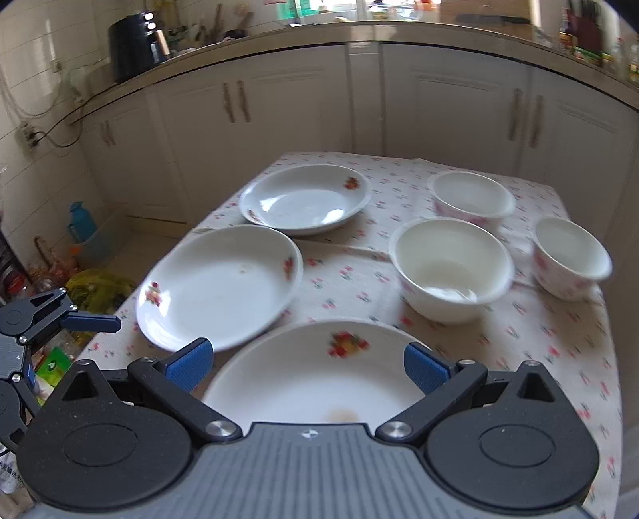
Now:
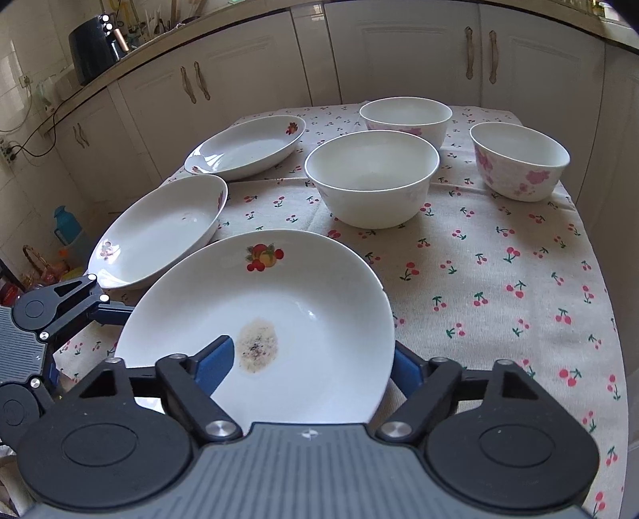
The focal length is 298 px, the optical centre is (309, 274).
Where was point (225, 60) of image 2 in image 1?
[271, 84]
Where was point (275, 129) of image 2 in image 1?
[333, 181]
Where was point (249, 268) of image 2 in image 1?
[331, 352]
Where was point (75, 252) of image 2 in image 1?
[87, 251]
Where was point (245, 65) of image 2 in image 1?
[291, 93]
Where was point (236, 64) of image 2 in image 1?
[282, 90]
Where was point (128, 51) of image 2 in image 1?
[169, 55]
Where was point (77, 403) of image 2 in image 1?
on the gripper
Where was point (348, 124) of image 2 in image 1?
[404, 185]
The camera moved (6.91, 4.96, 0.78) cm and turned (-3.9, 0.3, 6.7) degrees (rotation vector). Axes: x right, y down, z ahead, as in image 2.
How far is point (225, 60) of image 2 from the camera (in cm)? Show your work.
In image 1: (271, 84)
Lens distortion: too large to triangulate
Estimated depth ≈ 69.1 cm
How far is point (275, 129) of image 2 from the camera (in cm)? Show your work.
In image 1: (333, 181)
Lens distortion: too large to triangulate
Estimated depth ≈ 43.2 cm
